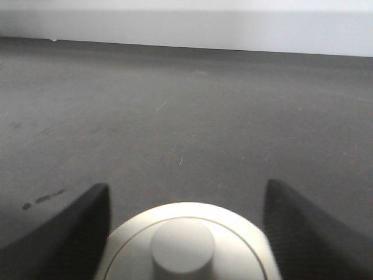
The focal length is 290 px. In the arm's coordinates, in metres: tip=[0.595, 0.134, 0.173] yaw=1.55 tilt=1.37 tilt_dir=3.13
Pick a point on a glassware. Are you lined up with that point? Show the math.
Glassware: at (183, 245)
Going straight down, the gripper lands at: (187, 208)
Gap right in the picture: about 0.000 m
Gap up in the picture: about -0.026 m
Picture right, in the arm's axes = (cos(yaw), sin(yaw)) = (cos(1.55), sin(1.55)) = (0.021, 1.000)
Picture up, in the arm's axes = (-sin(yaw), cos(yaw)) = (-1.000, 0.021)
Move = gap right * picture right + gap up * picture up = 0.000 * (0.021, 1.000) + (-0.026) * (-1.000, 0.021) = (0.026, -0.001) m
New position = tip + move = (0.595, 0.134) + (0.026, -0.001) = (0.621, 0.133) m
Length of the move = sqrt(0.026^2 + (-0.001)^2) = 0.026 m
Lined up (within 0.02 m)? 0.026 >= 0.02, so no
